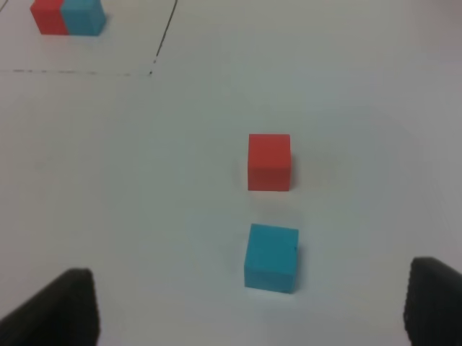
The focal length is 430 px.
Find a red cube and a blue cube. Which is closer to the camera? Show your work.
Red cube: pixel (269, 161), depth ≈ 39.4 cm
Blue cube: pixel (271, 257), depth ≈ 33.8 cm
Depths: 33.8 < 39.4
Closer to the camera: blue cube
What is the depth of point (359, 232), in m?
0.387
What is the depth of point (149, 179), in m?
0.432
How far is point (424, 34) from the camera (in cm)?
56.1
